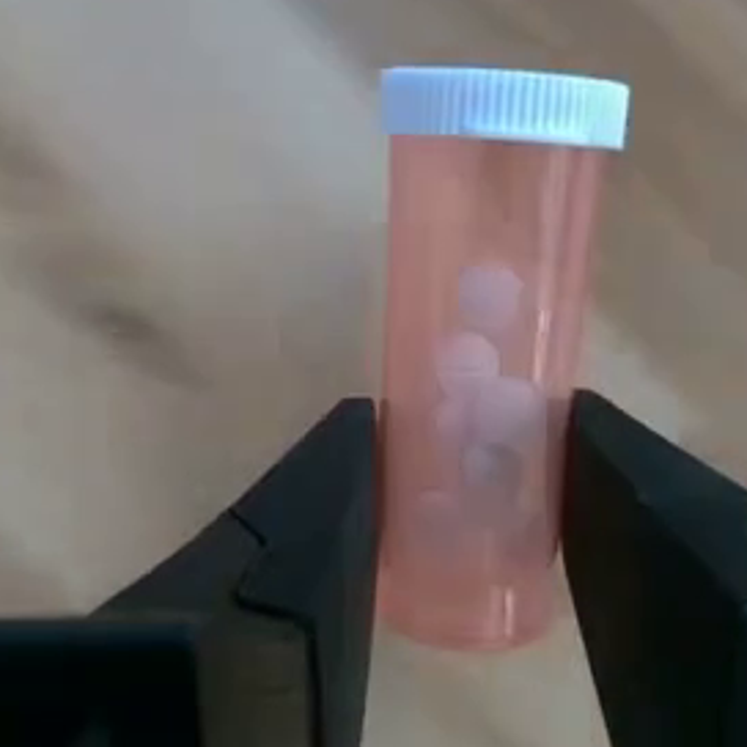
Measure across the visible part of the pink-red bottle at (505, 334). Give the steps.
Actual size ~ 5.9 cm
Edges: (505, 70), (505, 646)
Size in the image = 646 - 70 = 576 px
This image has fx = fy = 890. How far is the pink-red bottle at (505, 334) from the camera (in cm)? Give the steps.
Distance = focal length * actual size / size in the image = 890 * 5.9 / 576 = 9.1 cm
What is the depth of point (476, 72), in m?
0.084
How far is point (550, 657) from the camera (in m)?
0.127
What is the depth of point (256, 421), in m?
0.131
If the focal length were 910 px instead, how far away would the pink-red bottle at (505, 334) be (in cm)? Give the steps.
Distance = focal length * actual size / size in the image = 910 * 5.9 / 576 = 9.3 cm
